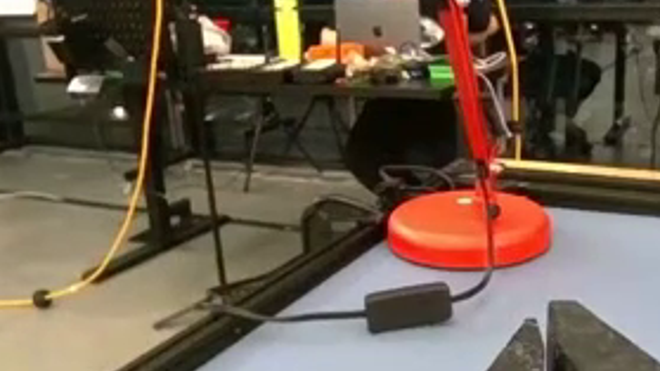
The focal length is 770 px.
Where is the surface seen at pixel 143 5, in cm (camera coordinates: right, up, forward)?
(-59.1, 58.1, 263.8)

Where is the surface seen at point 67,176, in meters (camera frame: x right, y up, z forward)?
(-1.623, 0.052, 5.162)

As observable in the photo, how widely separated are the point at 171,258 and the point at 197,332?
311.0cm

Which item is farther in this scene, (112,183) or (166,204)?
(112,183)

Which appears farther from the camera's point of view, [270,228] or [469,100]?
[270,228]

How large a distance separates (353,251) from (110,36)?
228.9 centimetres

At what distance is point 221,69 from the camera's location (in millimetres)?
2611

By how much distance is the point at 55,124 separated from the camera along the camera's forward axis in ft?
18.53

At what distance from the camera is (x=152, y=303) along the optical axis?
3091 millimetres

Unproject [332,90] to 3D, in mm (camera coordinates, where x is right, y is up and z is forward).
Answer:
(16, 288, 2396)

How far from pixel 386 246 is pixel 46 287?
2939 mm

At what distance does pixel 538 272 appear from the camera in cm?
60.3

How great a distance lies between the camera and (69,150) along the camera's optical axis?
18.854 feet

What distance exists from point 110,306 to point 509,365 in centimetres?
320.5

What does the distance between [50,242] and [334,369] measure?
3.70m

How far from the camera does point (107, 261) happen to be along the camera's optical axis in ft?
11.63

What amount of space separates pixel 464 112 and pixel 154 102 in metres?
2.31

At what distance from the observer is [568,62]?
4.00 meters

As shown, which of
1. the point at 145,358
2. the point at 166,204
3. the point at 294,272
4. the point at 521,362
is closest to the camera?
the point at 521,362

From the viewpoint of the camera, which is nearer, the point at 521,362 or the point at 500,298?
the point at 521,362

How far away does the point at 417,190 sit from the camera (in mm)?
782

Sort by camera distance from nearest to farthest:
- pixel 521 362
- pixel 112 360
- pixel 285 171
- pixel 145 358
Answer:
pixel 521 362, pixel 145 358, pixel 112 360, pixel 285 171

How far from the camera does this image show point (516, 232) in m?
0.64
